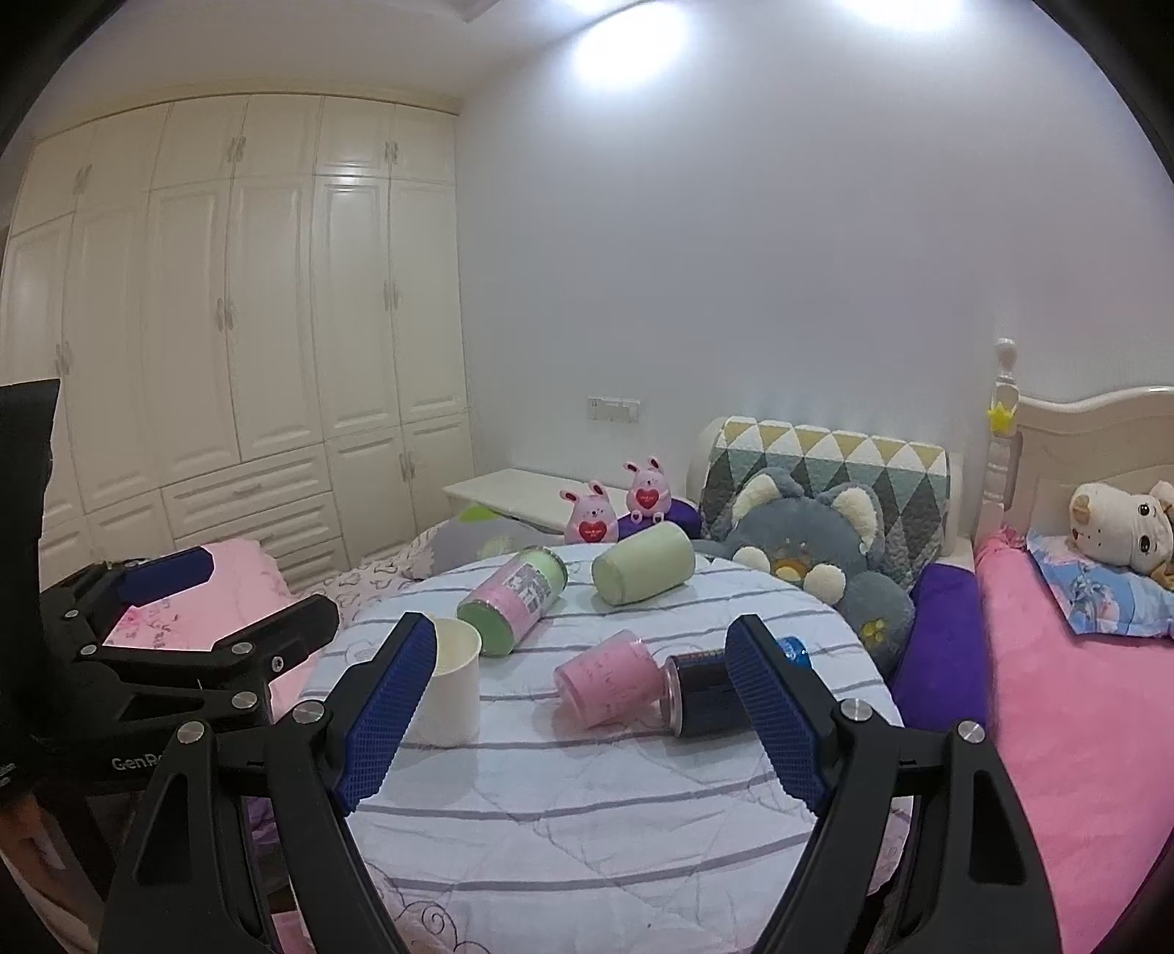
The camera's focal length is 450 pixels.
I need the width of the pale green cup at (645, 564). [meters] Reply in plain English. To fit around the pale green cup at (645, 564), the fingers should spread 0.075 m.
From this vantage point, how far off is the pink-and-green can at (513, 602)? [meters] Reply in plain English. The depth of the pink-and-green can at (513, 602) is 0.421 m.
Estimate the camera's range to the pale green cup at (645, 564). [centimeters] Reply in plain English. The camera sees the pale green cup at (645, 564) at a depth of 49.5 cm.
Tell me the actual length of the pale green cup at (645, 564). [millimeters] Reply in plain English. Tip to tip, the pale green cup at (645, 564) measures about 121 mm.
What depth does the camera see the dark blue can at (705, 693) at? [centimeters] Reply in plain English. The z-distance from the camera to the dark blue can at (705, 693) is 29.0 cm.
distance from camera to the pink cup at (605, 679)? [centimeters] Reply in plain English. The z-distance from the camera to the pink cup at (605, 679) is 31.7 cm.
